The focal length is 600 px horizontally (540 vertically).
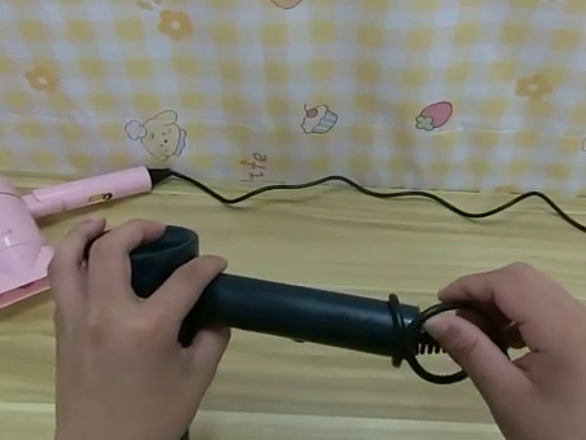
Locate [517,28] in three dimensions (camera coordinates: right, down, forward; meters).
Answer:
(0.210, -0.199, 0.544)

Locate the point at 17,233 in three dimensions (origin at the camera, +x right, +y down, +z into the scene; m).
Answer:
(-0.256, 0.014, 0.573)

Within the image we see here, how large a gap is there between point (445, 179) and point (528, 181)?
96mm

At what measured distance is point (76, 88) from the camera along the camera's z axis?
0.62 metres

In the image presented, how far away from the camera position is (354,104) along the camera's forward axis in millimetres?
618

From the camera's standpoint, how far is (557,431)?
0.921 ft

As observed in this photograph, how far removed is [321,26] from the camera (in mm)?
549

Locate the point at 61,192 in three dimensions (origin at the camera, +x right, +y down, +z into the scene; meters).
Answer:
(-0.241, -0.032, 0.633)

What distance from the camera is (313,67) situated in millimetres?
586

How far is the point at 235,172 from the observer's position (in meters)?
0.70

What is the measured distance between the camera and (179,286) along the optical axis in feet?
1.08

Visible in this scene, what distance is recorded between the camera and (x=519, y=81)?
23.28 inches

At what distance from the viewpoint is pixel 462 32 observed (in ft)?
1.80
